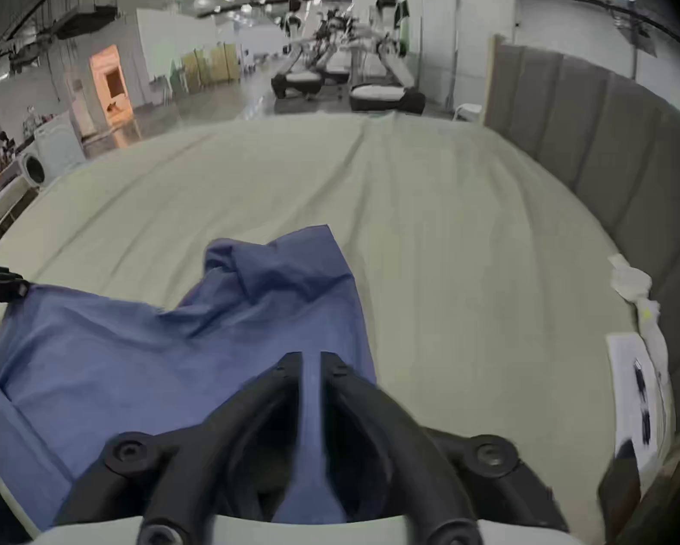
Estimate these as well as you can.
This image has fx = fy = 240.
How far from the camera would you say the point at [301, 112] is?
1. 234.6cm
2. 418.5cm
1. 234.6cm
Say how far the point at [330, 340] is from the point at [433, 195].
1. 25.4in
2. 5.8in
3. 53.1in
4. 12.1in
4. 12.1in
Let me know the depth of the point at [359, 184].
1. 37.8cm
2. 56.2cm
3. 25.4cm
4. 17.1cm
1. 37.8cm
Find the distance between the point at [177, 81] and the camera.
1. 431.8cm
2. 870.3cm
1. 431.8cm
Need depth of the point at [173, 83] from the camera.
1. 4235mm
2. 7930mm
1. 4235mm
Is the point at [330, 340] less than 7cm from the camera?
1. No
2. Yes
1. No
